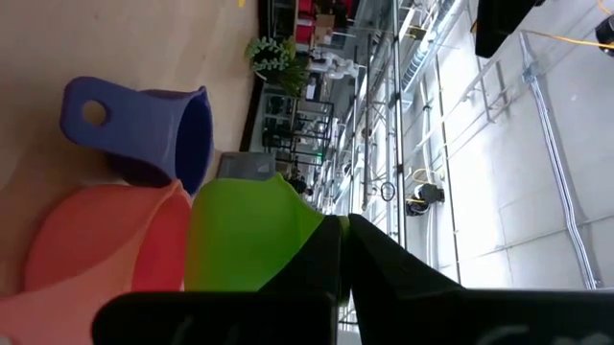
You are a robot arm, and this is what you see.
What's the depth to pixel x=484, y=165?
344.8 centimeters
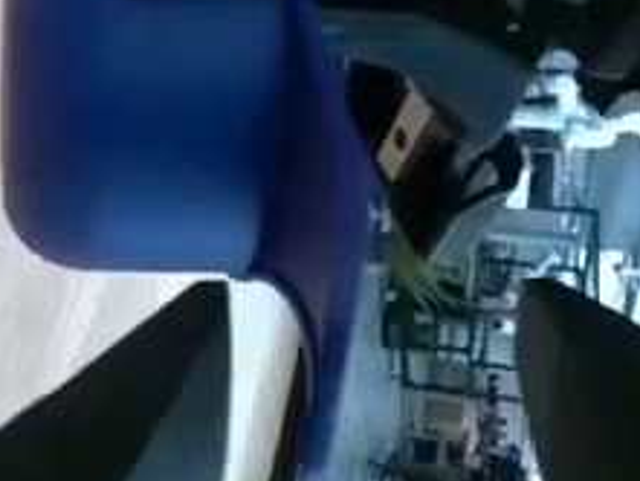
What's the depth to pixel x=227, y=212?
14.4 centimeters
